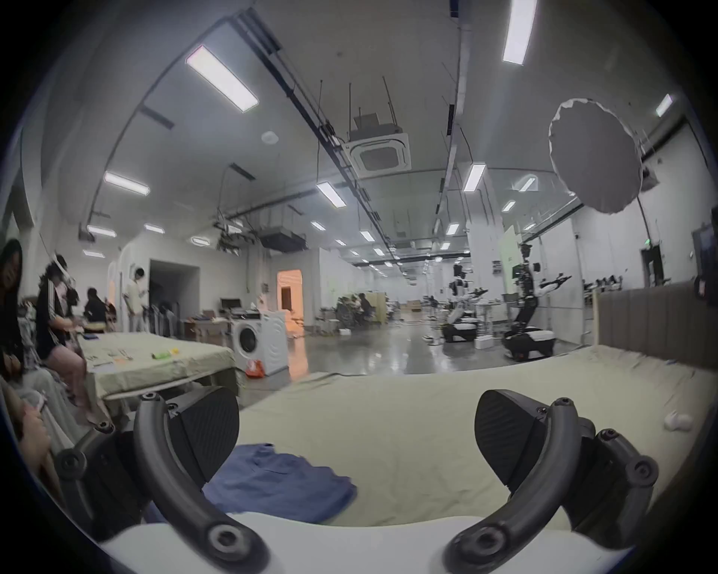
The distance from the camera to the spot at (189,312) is 5646 mm.
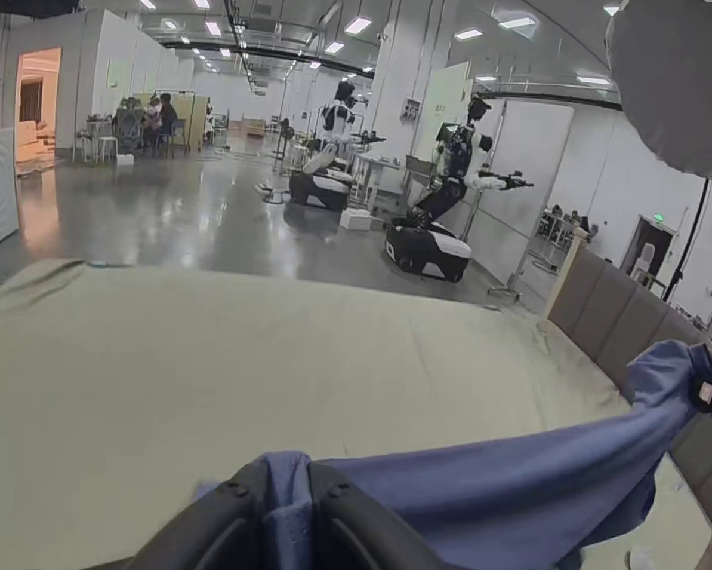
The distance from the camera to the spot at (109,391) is 446 mm.
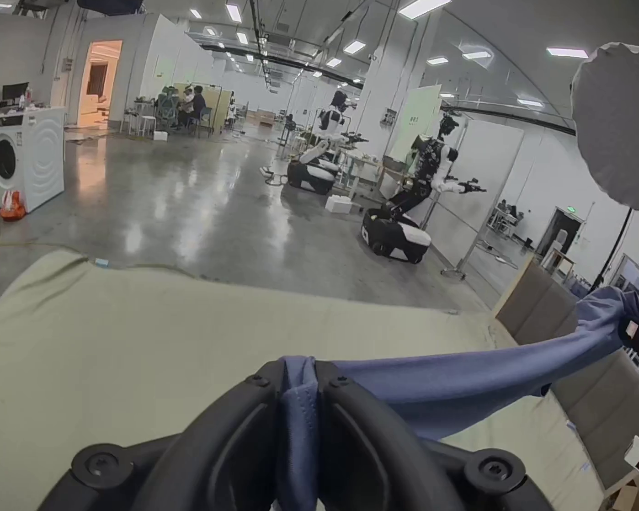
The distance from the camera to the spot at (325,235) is 2599 mm.
